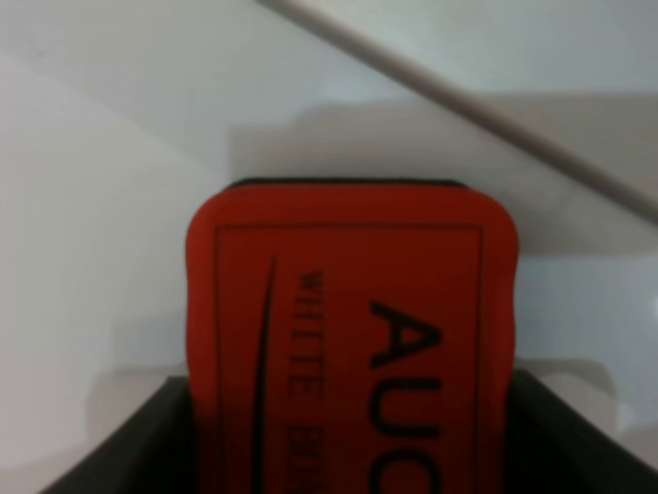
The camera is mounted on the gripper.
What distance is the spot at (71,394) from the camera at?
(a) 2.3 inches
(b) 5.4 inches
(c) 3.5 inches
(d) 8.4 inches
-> b
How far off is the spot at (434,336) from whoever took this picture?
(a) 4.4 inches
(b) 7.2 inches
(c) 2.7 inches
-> a
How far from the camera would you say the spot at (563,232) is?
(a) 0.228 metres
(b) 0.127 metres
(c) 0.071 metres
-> b
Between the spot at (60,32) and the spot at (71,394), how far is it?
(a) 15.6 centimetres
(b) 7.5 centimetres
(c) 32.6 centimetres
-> b
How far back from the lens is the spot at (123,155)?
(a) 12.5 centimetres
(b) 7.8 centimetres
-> a
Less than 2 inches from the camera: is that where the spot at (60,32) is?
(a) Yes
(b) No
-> b
